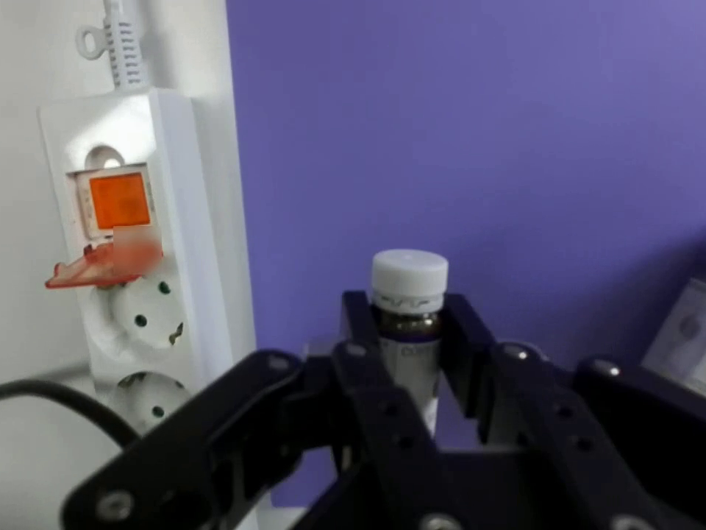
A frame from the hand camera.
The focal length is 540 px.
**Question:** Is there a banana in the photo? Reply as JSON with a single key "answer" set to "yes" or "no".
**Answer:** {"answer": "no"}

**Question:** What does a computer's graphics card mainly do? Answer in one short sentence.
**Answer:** It processes and produces the images shown on the screen.

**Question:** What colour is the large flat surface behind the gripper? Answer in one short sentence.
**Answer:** The large flat surface is purple.

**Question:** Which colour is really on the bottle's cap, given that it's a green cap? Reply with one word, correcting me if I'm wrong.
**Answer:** White

**Question:** Would you say the white-capped bottle at (413, 358) sits under 10 in away from the camera?
**Answer:** Yes

**Question:** What distance is the point at (398, 180) from the camera at? Roughly is fine.
**Answer:** 9 in

